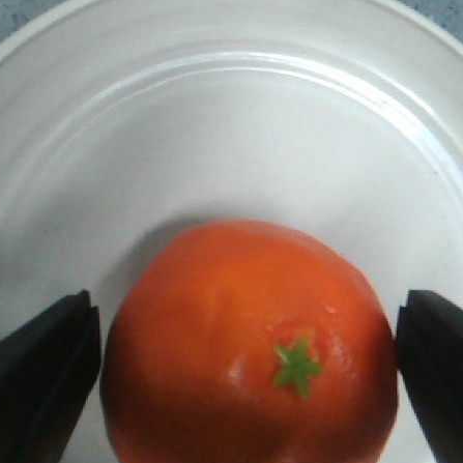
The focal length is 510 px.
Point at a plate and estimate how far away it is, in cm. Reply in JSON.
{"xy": [150, 110], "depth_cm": 15.7}
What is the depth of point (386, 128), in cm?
17.2
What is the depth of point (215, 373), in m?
0.095
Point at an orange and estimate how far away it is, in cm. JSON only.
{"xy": [250, 365], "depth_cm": 9.6}
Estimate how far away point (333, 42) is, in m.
0.159
